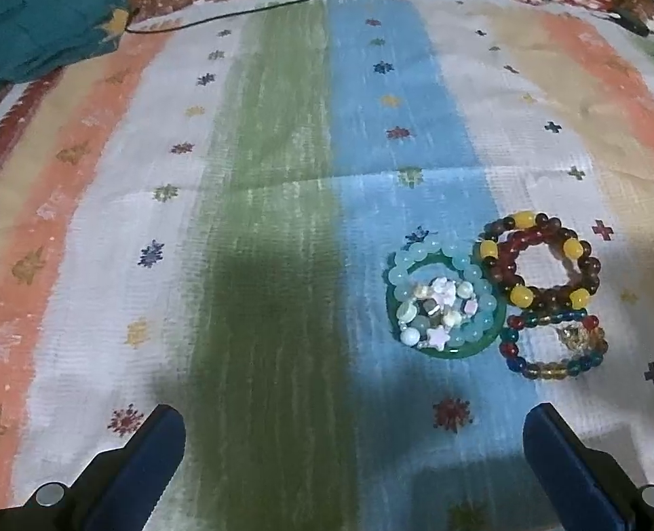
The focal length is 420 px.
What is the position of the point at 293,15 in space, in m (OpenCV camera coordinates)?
(-0.050, -0.339, 0.491)

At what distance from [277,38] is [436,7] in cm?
23.6

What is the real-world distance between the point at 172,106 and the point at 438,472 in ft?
1.292

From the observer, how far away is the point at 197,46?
0.459m

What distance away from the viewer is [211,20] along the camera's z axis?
507mm

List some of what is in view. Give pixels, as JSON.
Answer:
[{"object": "teal cloth", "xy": [35, 15]}, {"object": "multicolour glass bead bracelet", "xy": [555, 346]}]

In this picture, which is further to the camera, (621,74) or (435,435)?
(621,74)

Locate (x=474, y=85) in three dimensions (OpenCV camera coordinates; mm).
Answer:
(144, -183, 371)

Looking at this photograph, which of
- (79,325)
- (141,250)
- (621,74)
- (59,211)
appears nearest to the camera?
(79,325)

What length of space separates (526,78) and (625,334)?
0.299m

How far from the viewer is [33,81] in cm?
49.8

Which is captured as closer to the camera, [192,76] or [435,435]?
[435,435]

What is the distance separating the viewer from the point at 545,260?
0.829ft

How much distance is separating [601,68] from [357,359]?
1.607ft

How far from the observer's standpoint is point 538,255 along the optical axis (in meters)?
0.256

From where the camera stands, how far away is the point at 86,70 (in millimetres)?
474

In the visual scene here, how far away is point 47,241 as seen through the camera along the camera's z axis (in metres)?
0.295

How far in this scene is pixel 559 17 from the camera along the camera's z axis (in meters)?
0.495
